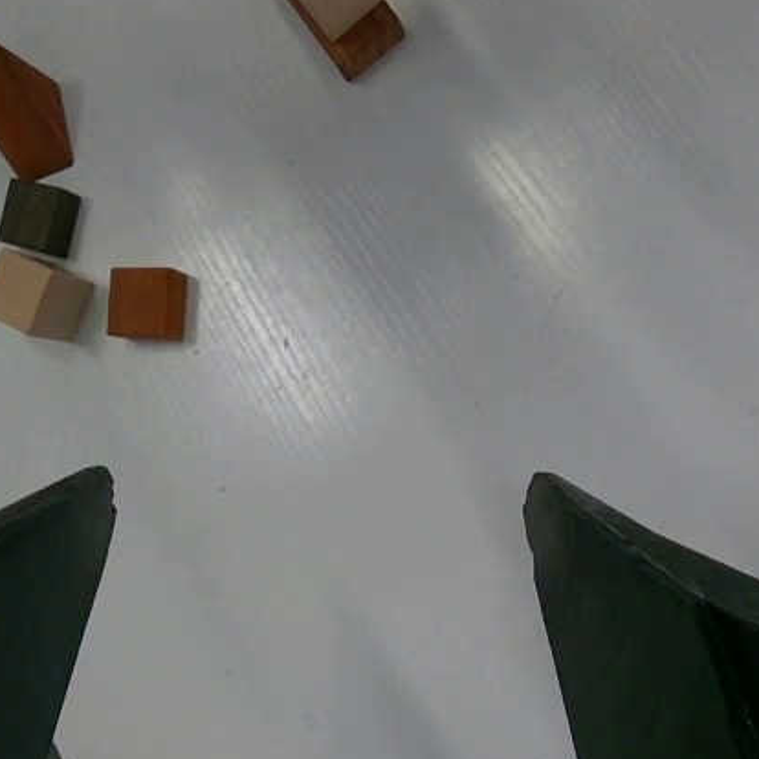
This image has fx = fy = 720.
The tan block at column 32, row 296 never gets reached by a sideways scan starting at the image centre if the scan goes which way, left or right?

right

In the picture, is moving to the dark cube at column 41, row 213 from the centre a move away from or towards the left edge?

towards

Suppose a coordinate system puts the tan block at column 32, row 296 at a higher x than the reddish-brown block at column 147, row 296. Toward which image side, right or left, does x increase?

left

